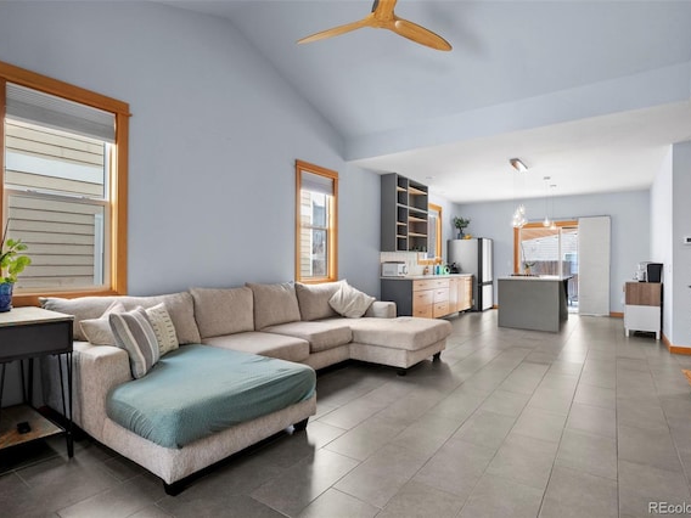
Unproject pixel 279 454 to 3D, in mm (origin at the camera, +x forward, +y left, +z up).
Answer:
(2413, 396, -1165)

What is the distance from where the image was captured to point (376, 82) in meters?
4.85

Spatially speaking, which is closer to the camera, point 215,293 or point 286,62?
point 215,293

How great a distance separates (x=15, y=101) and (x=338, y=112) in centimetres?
364

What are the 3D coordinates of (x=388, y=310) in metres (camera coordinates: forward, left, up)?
(5.00, -0.53, -0.64)

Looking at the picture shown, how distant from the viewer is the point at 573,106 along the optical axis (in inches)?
170

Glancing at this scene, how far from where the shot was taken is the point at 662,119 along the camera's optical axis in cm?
429

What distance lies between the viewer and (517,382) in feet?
12.8

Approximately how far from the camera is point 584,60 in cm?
395

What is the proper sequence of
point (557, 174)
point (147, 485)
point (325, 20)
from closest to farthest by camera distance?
point (147, 485) < point (325, 20) < point (557, 174)

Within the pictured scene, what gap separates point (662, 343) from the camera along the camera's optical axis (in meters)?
5.74

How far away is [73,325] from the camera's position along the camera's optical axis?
8.42ft

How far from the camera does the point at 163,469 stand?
1935mm

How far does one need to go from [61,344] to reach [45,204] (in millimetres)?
1351

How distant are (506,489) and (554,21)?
149 inches

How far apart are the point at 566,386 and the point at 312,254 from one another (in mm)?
3385

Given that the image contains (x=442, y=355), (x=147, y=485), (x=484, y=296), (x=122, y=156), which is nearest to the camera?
(x=147, y=485)

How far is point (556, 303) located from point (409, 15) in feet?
16.2

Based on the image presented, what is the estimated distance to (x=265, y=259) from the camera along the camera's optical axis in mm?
4757

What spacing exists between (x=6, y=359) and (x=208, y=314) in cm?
167

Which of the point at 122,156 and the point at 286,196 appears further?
the point at 286,196

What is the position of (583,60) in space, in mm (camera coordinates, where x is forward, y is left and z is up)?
(3957, -2294, 1920)
